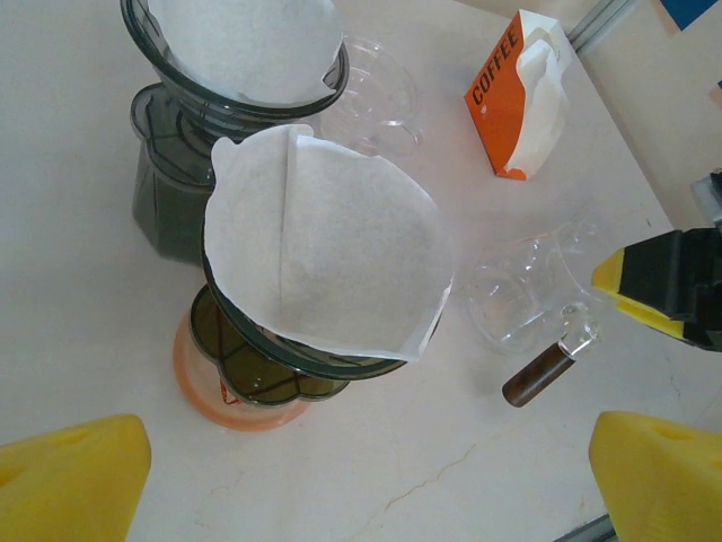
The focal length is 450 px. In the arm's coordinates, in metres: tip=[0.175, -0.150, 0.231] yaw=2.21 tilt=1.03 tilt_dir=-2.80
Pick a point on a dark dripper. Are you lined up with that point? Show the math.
Dark dripper: pixel (283, 359)
Going straight down, the gripper lands at: (207, 489)
Gap right in the image: about -0.004 m
Gap up in the image: about 0.033 m
Image right, in the arm's axes = (cos(yaw), sin(yaw)) = (cos(2.21), sin(2.21)) = (-0.597, 0.803)
Image up, in the arm's axes = (-sin(yaw), cos(yaw)) = (-0.803, -0.597)
Move = gap right * image right + gap up * image up = -0.004 * (-0.597, 0.803) + 0.033 * (-0.803, -0.597) = (-0.024, -0.023) m
Target = tip + move = (0.175, -0.150) + (-0.024, -0.023) = (0.151, -0.173) m
Length of the move = sqrt((-0.024)^2 + (-0.023)^2) = 0.033 m
Lined up (within 0.02 m)? 0.033 >= 0.02, so no
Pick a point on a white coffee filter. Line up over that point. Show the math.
White coffee filter: pixel (322, 254)
Going straight down, the gripper lands at: (207, 489)
Gap right in the image: about 0.018 m
Gap up in the image: about 0.098 m
Image right, in the arm's axes = (cos(yaw), sin(yaw)) = (cos(2.21), sin(2.21)) = (-0.597, 0.803)
Image up, in the arm's axes = (-sin(yaw), cos(yaw)) = (-0.803, -0.597)
Move = gap right * image right + gap up * image up = 0.018 * (-0.597, 0.803) + 0.098 * (-0.803, -0.597) = (-0.089, -0.044) m
Target = tip + move = (0.175, -0.150) + (-0.089, -0.044) = (0.086, -0.194) m
Length of the move = sqrt((-0.089)^2 + (-0.044)^2) = 0.099 m
Lined up to begin with (within 0.02 m)? 0.099 >= 0.02, so no
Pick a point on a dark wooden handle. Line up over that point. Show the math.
Dark wooden handle: pixel (542, 374)
Going straight down, the gripper lands at: (207, 489)
Gap right in the image: about 0.216 m
Gap up in the image: about 0.078 m
Image right, in the arm's axes = (cos(yaw), sin(yaw)) = (cos(2.21), sin(2.21)) = (-0.597, 0.803)
Image up, in the arm's axes = (-sin(yaw), cos(yaw)) = (-0.803, -0.597)
Move = gap right * image right + gap up * image up = 0.216 * (-0.597, 0.803) + 0.078 * (-0.803, -0.597) = (-0.192, 0.127) m
Target = tip + move = (0.175, -0.150) + (-0.192, 0.127) = (-0.017, -0.023) m
Length of the move = sqrt((-0.192)^2 + 0.127^2) = 0.230 m
Lined up to begin with (within 0.02 m)? 0.230 >= 0.02, so no
